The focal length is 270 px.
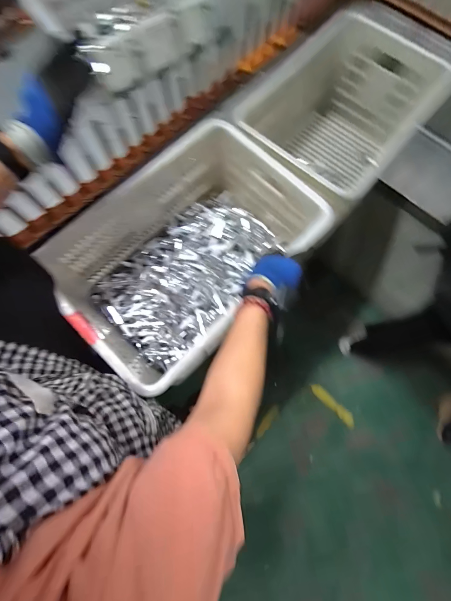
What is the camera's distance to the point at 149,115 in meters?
0.787

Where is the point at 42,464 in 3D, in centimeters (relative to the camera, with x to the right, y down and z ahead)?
(-13.0, 11.7, 19.3)

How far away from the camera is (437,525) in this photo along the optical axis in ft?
4.030

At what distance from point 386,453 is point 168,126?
164.3 cm

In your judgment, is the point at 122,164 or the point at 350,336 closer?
the point at 122,164

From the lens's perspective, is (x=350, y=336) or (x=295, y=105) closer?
(x=295, y=105)

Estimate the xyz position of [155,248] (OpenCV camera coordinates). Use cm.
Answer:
(-19.1, -14.2, 74.0)

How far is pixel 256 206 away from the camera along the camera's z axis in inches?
29.91

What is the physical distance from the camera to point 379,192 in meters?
0.964

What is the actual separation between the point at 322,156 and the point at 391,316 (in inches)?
31.69

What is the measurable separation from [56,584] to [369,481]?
5.229 ft

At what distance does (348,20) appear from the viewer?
746mm

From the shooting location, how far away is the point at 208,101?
2.559 feet

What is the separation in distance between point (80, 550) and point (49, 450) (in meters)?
0.081

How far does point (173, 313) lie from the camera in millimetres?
679

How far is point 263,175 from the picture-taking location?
2.190 ft

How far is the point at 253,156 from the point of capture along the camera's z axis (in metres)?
0.635

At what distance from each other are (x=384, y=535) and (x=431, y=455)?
42.9cm

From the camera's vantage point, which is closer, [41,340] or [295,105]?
[41,340]

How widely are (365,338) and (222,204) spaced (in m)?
0.977

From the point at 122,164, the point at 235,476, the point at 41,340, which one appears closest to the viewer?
the point at 235,476

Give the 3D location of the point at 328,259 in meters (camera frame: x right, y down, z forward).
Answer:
(0.467, -0.187, 1.233)

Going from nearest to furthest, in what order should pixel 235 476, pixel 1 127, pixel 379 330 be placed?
pixel 235 476 → pixel 1 127 → pixel 379 330
